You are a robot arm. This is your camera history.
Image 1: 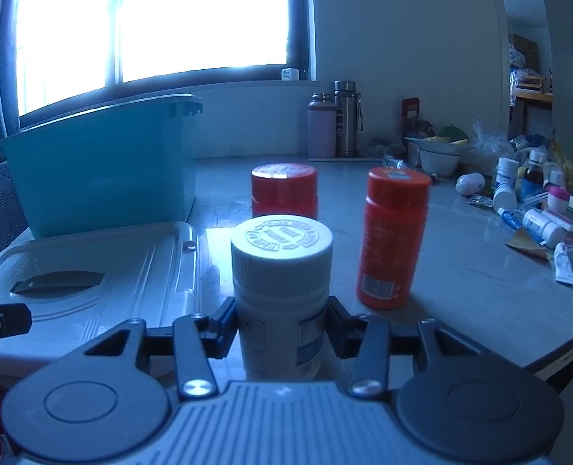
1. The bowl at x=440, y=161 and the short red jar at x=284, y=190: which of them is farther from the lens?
The bowl
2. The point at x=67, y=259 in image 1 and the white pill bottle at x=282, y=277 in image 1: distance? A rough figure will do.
About 30 cm
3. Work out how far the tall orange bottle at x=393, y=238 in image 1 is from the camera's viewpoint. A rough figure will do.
About 20 cm
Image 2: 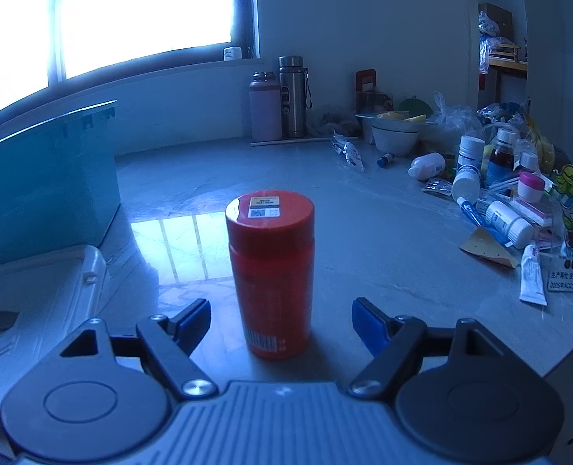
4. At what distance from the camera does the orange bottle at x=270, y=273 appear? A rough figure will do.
About 15 cm
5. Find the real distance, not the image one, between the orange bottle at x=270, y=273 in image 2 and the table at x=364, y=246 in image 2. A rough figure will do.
About 19 cm
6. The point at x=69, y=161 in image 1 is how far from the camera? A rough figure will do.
About 28 cm
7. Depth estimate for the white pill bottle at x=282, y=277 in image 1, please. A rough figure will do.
About 10 cm
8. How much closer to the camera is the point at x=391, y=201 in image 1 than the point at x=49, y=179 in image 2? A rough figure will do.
5 cm
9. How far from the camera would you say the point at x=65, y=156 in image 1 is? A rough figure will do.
About 27 cm
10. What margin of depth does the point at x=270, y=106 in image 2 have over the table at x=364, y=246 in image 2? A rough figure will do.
About 38 cm
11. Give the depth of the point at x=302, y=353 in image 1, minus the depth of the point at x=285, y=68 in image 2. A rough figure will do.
-58 cm
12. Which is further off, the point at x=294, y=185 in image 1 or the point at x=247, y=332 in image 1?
The point at x=294, y=185 in image 1
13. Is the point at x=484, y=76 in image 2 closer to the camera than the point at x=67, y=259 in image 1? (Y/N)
N
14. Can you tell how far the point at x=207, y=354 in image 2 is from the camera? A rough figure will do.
About 19 cm
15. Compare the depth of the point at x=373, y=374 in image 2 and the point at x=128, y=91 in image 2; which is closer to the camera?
The point at x=373, y=374 in image 2
